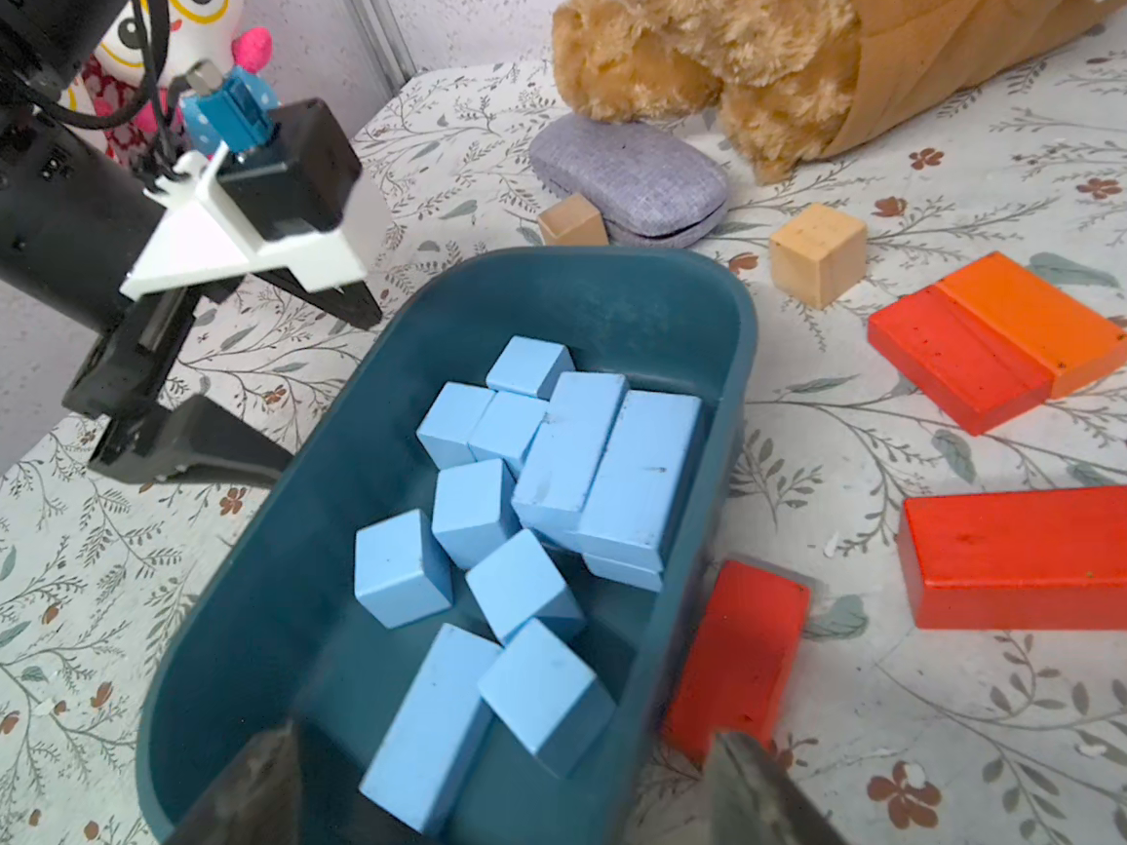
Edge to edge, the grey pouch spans two inches.
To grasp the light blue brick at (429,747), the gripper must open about one inch.
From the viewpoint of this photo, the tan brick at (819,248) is eleven inches away.
